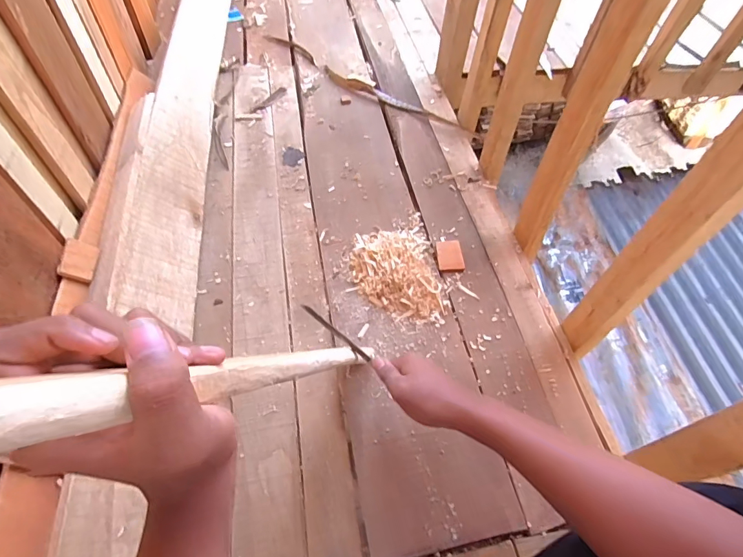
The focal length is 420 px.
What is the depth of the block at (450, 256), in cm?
74.3
